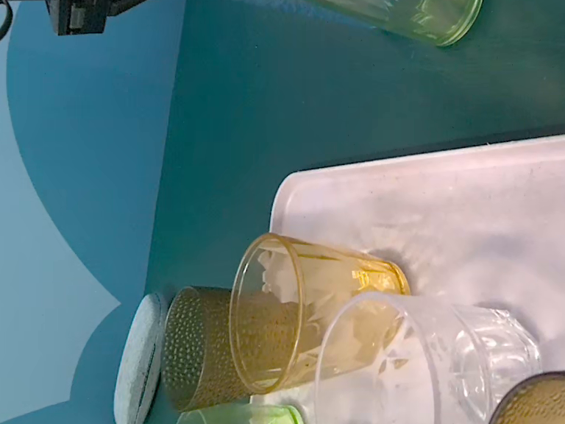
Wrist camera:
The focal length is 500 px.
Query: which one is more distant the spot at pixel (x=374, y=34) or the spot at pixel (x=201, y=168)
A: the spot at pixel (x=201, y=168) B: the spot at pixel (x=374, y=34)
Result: A: the spot at pixel (x=201, y=168)
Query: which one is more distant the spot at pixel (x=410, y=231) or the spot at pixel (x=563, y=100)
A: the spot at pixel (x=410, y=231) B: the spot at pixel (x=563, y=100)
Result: A: the spot at pixel (x=410, y=231)
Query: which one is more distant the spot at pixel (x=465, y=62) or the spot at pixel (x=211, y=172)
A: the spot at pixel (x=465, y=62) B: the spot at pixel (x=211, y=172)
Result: B: the spot at pixel (x=211, y=172)
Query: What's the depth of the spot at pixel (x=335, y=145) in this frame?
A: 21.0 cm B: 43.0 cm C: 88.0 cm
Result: B: 43.0 cm
